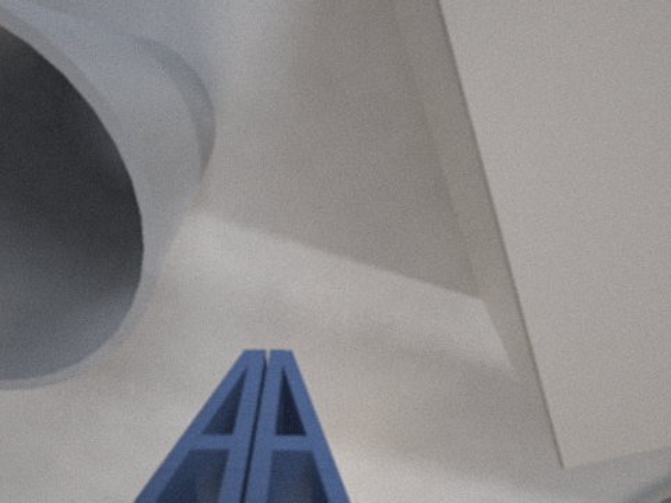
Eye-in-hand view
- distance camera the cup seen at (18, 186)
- 16.6 cm.
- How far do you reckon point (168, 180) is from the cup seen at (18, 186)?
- 8.9 cm.
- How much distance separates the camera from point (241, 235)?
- 21.1 cm.
